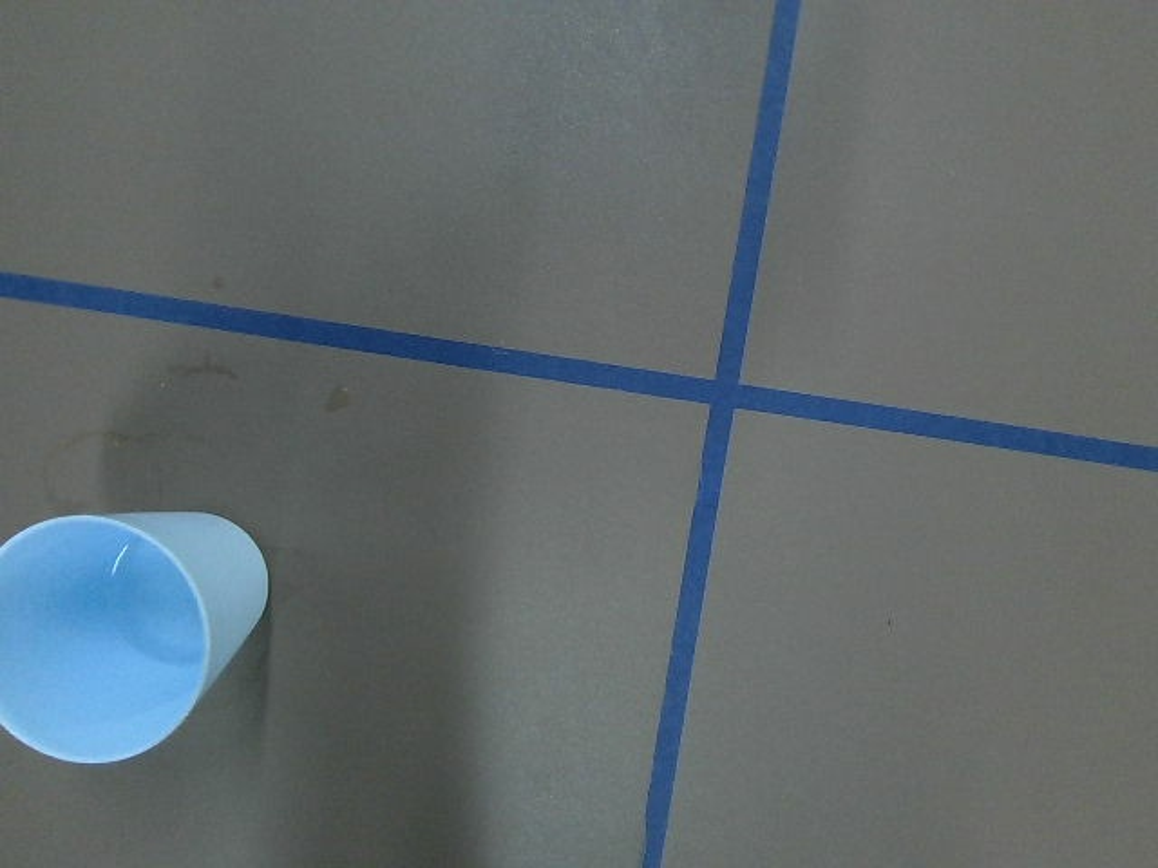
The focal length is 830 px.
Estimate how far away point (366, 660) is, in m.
0.341
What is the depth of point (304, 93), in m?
0.329
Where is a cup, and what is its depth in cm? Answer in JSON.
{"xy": [127, 610], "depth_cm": 32.7}
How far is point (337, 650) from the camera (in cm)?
34.0
